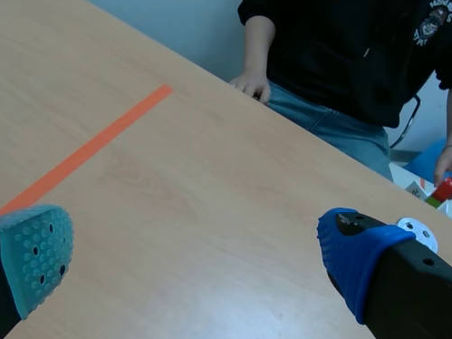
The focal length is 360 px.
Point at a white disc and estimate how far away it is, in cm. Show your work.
Position in the image: (424, 232)
Opposite edges: (402, 218), (437, 244)
Apparent span = √((437 − 402)² + (244 − 218)²) = 44 px
Actual span ≈ 7.2 cm
Depth = focal length × actual span / apparent span = 360 × 7.2 / 44 = 58.9 cm
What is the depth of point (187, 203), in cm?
47.0
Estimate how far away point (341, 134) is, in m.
0.876
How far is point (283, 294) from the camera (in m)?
0.437
